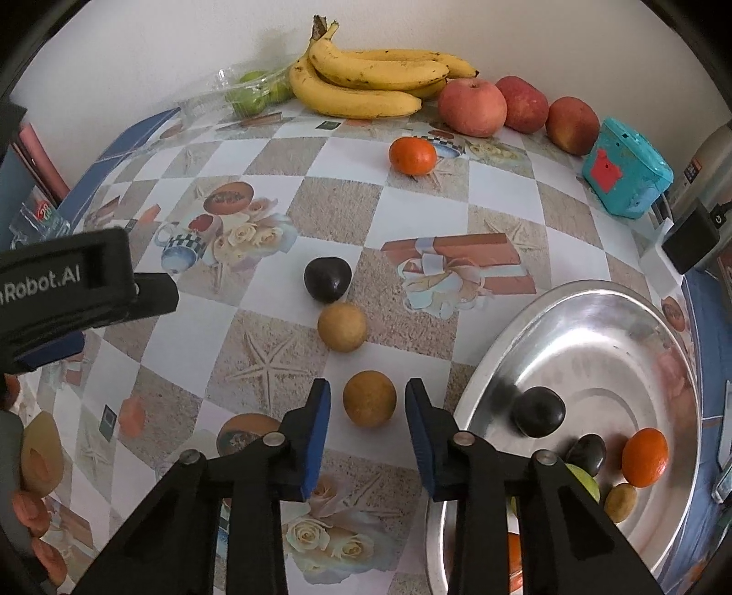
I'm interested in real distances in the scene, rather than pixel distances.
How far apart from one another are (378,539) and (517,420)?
0.096 m

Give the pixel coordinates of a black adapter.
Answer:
(690, 244)

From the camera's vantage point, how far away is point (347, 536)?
0.112 metres

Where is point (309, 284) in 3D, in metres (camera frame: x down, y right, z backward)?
(-0.017, -0.031, -0.157)

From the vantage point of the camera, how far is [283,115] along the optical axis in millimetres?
271

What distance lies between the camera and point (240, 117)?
0.287 metres

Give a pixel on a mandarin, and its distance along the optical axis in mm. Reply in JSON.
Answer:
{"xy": [411, 156], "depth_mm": 182}

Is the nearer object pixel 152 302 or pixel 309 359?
pixel 152 302

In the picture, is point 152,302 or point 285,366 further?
point 285,366

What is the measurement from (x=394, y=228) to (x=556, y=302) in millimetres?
115

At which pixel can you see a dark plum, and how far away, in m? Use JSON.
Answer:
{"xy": [327, 279], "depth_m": 0.153}

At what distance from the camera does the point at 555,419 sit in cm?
11.0

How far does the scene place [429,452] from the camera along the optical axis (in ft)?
0.252

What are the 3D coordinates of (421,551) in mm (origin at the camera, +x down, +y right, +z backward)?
(124, 30, -106)

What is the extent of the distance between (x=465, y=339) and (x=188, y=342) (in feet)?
0.573

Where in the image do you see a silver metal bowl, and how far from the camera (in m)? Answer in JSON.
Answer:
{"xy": [494, 347], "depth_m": 0.118}

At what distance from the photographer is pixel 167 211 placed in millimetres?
215

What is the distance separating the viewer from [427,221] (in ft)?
0.616

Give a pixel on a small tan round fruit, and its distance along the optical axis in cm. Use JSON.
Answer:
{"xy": [369, 398], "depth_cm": 12.1}

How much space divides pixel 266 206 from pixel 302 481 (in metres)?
0.201

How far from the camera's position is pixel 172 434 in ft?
0.439

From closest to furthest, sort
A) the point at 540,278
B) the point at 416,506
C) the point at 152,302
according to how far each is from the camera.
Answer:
the point at 152,302
the point at 416,506
the point at 540,278
